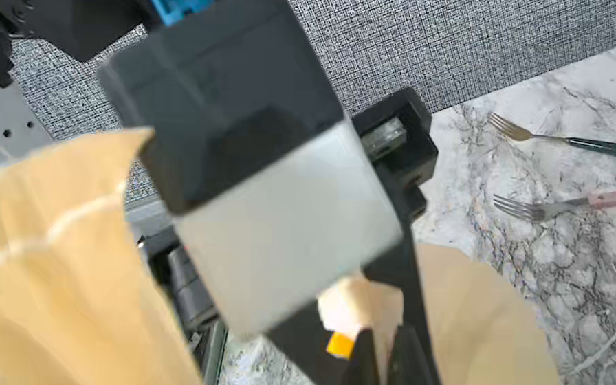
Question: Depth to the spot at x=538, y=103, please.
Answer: 0.63 m.

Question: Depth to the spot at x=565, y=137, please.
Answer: 0.57 m.

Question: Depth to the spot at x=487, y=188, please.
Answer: 0.57 m.

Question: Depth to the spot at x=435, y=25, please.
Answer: 0.68 m.

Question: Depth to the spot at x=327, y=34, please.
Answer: 0.70 m.

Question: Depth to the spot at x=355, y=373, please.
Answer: 0.09 m.

